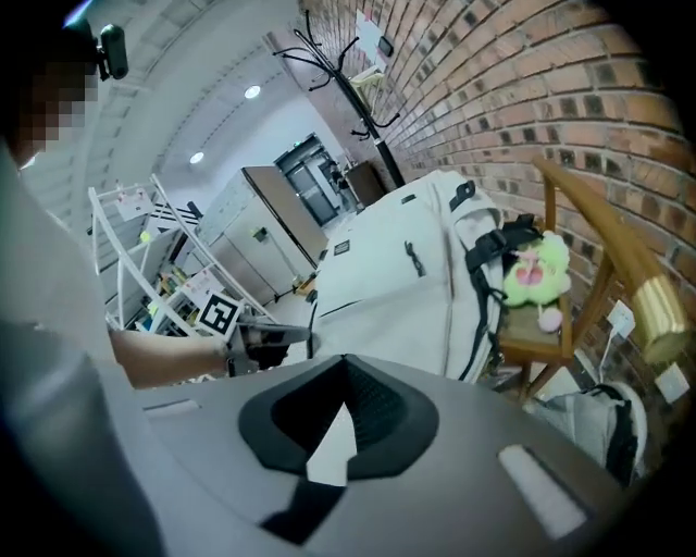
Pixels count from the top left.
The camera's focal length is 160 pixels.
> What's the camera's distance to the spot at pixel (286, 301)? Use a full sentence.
The spot at pixel (286, 301) sits 239.6 cm from the camera.
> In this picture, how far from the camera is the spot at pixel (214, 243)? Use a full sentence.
The scene depth at the spot at pixel (214, 243) is 217.3 cm.
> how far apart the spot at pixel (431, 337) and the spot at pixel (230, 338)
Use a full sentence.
The segment joining the spot at pixel (431, 337) and the spot at pixel (230, 338) has a length of 27.8 cm.
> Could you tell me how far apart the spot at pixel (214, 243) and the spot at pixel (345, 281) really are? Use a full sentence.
A straight line from the spot at pixel (214, 243) to the spot at pixel (345, 281) would be 288.0 cm long.
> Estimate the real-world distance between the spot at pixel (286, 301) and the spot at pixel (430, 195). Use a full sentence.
A straight line from the spot at pixel (286, 301) to the spot at pixel (430, 195) would be 245.1 cm long.
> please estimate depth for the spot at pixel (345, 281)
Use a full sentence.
From where the picture was taken, the spot at pixel (345, 281) is about 29.3 cm away.
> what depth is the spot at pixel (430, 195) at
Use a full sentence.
The spot at pixel (430, 195) is at a depth of 25.5 cm.
